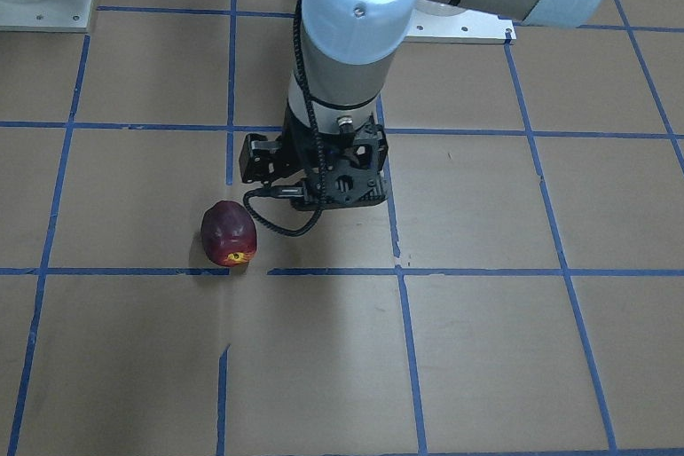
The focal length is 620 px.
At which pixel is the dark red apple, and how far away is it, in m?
(228, 230), 0.804 m
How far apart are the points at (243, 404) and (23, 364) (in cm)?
28.1
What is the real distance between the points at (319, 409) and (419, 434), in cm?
12.5
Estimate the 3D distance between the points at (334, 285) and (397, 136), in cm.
27.8
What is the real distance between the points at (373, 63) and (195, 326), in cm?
49.2
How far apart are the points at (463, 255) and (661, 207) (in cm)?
33.0
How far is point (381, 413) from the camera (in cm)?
76.9
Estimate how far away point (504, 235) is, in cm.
90.0
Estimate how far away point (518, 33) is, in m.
1.095
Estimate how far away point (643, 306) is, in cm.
85.9
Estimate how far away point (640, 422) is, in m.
0.779
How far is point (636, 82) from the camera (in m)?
1.052
